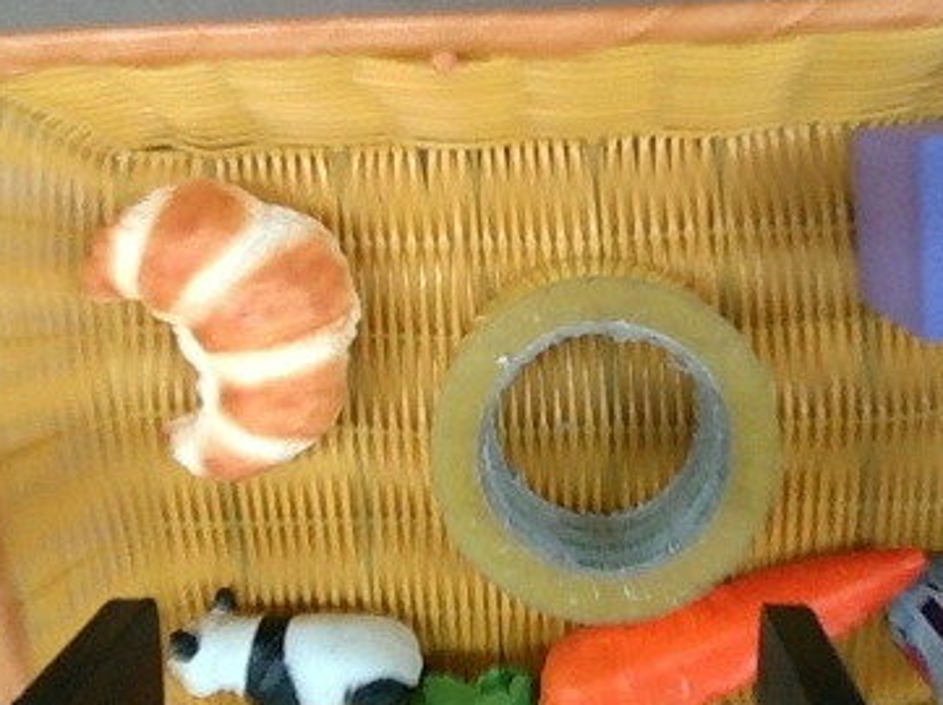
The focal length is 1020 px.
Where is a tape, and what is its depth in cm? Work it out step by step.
Location: (628, 562)
Edges: (606, 272), (606, 620)
Span in the image = 620 - 272 = 348 px
True span ≈ 11.3 cm
Depth = focal length * true span / span in the image = 1020 * 11.3 / 348 = 33.1 cm
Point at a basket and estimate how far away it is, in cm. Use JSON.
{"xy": [489, 150], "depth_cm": 35.2}
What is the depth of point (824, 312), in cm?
35.8
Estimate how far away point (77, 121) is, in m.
0.328
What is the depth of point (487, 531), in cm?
32.6
